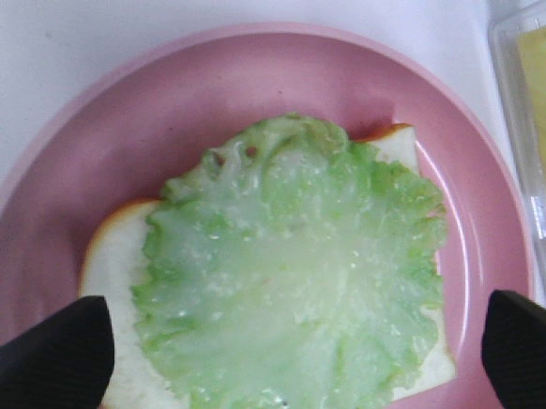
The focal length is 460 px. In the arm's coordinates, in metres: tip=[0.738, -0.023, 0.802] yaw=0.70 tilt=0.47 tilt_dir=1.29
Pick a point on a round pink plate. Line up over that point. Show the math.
Round pink plate: at (141, 127)
Spot straight below the gripper: (253, 288)
Offset right in the picture ≈ -0.033 m
Offset up in the picture ≈ 0.053 m
Picture right, in the arm's axes = (cos(yaw), sin(yaw)) = (cos(0.70), sin(0.70)) = (0.765, 0.644)
Picture up, in the arm's axes = (-sin(yaw), cos(yaw)) = (-0.644, 0.765)
Move = offset right · picture right + offset up · picture up = -0.033 · (0.765, 0.644) + 0.053 · (-0.644, 0.765) = (-0.059, 0.019) m
Target = tip + move = (0.738, -0.023) + (-0.059, 0.019) = (0.679, -0.004) m
Distance to move = √((-0.059)² + 0.019²) = 0.062 m
Lined up to begin with (within 0.02 m)? 0.062 ≥ 0.02, so no
